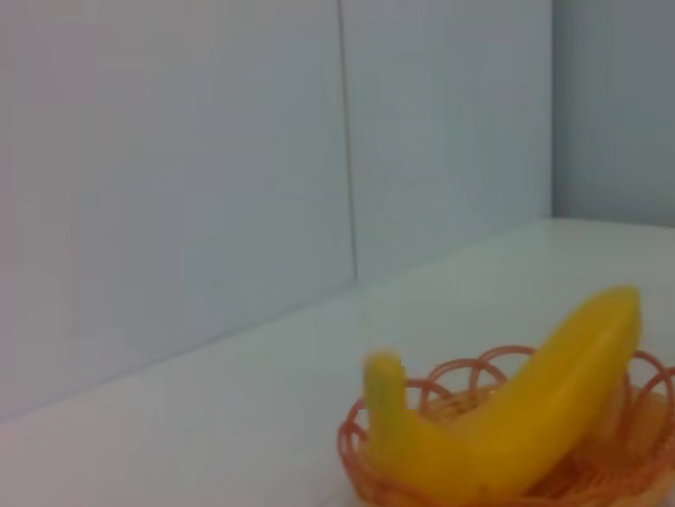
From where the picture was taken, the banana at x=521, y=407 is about 33.4 cm away.
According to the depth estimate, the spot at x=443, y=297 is 66.7 cm from the camera.
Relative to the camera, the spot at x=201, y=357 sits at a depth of 56.3 cm.
